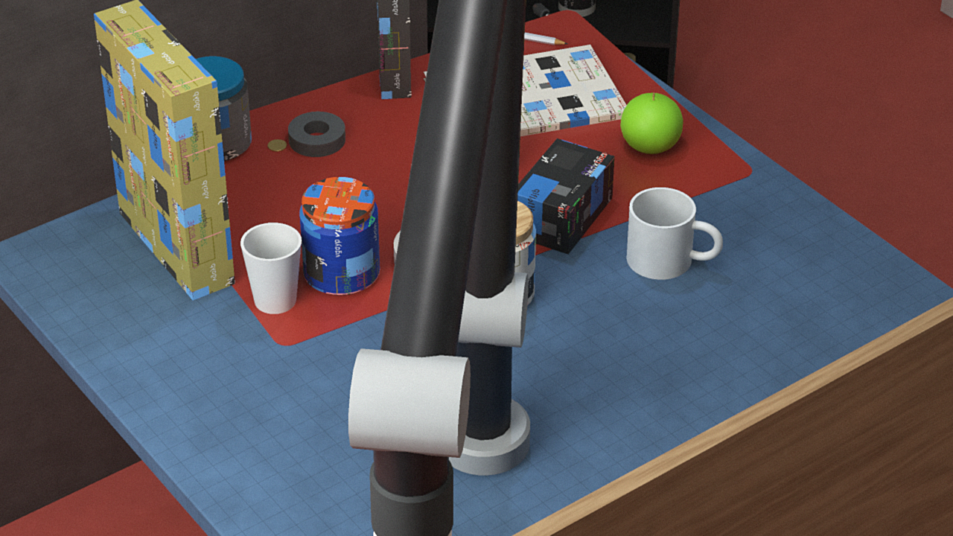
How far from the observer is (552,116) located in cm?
275.2

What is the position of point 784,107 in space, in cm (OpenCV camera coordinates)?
(59.5, -31.0, 419.2)

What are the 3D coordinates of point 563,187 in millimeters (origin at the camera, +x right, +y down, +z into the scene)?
(102, -95, 2549)

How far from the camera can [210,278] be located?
2.485 meters

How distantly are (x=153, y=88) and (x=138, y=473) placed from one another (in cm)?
120.4

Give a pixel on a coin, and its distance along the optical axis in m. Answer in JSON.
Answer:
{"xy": [277, 145], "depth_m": 2.719}

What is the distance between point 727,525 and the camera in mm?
2150

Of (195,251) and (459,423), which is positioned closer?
(459,423)

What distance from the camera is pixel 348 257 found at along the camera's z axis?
2457mm

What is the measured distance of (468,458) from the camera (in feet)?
7.404

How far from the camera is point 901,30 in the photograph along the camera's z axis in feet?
14.441

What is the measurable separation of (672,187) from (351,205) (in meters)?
0.437

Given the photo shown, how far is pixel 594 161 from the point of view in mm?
2589

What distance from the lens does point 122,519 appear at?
10.968ft

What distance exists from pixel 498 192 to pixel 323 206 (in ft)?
1.297

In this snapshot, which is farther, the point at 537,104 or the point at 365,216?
the point at 537,104

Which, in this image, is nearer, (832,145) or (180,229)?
(180,229)

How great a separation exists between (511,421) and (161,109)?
508 millimetres
